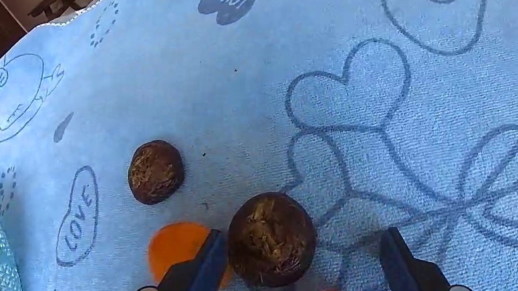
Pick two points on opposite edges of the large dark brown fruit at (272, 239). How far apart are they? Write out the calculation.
Actual size: about 4.3 cm
Opposite edges: (270, 191), (274, 287)
Size in pixels = sqrt((274 - 270)^2 + (287 - 191)^2) = 96 px
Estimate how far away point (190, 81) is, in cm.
21.2
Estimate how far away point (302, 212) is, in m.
0.132
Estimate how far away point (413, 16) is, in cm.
18.3
